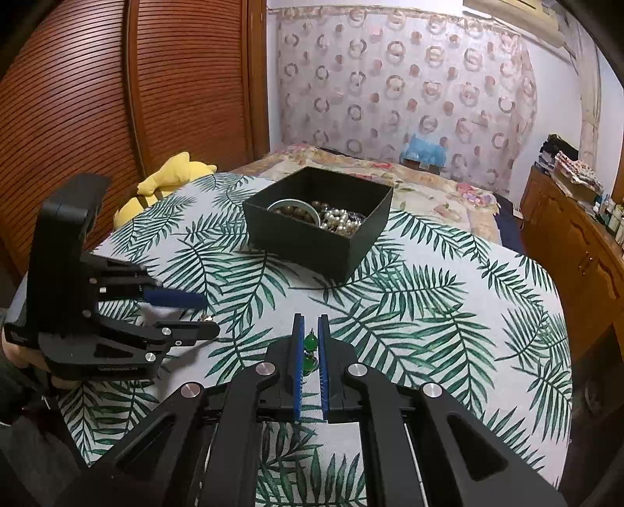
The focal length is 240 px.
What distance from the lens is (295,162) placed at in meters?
1.285

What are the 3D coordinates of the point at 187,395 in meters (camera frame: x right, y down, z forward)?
(-0.040, 0.042, 0.061)

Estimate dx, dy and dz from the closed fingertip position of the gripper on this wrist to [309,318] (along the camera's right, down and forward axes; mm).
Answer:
(-3, 12, 76)

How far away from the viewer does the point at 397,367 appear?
16.6cm

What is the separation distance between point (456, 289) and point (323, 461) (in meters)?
0.207

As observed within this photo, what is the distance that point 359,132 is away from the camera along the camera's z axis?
1864 mm

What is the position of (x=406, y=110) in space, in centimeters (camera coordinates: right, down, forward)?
(79.0, -125.4, 157.6)

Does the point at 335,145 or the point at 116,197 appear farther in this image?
the point at 335,145

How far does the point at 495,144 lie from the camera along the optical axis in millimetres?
1320

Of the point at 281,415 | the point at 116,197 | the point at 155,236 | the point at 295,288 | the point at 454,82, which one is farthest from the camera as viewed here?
the point at 454,82

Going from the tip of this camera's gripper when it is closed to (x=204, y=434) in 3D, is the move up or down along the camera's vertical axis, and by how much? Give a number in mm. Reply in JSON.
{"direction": "down", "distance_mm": 19}

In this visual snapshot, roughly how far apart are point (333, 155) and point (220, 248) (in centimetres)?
131.9

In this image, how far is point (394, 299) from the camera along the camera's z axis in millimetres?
218

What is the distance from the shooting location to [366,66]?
1448 mm

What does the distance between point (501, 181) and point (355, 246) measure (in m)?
2.096

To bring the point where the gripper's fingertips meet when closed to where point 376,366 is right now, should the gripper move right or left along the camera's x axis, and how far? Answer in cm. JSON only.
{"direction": "right", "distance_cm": 5.0}

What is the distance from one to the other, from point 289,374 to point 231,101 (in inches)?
54.98

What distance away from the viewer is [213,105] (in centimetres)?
95.0

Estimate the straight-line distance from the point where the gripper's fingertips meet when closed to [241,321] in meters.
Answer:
0.098

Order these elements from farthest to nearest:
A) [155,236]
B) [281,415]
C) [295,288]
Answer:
[155,236]
[295,288]
[281,415]

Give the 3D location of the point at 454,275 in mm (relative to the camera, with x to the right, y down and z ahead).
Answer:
(162, 14, 238)

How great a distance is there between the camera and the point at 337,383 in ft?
0.249

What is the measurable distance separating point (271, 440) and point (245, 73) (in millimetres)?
1535

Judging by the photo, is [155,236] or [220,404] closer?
[220,404]

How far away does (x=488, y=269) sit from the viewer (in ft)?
0.792

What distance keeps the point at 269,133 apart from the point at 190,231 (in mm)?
2353

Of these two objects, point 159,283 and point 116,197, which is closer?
point 159,283
